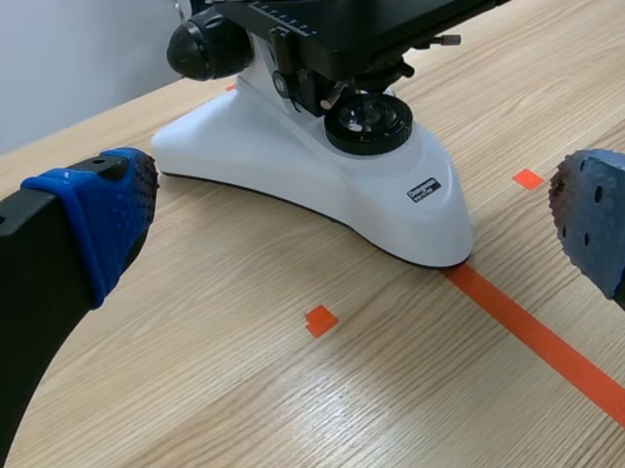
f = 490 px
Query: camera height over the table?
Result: roughly 29 cm
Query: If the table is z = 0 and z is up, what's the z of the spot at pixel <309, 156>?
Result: roughly 6 cm
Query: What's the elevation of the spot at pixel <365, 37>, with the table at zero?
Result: roughly 18 cm
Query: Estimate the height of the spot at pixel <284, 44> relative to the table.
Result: roughly 18 cm
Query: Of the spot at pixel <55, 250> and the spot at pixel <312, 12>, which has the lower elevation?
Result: the spot at pixel <312, 12>
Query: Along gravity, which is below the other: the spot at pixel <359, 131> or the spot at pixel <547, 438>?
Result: the spot at pixel <547, 438>
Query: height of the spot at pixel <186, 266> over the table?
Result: roughly 0 cm
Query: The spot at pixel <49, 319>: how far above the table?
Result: roughly 23 cm
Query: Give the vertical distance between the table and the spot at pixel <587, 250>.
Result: roughly 21 cm
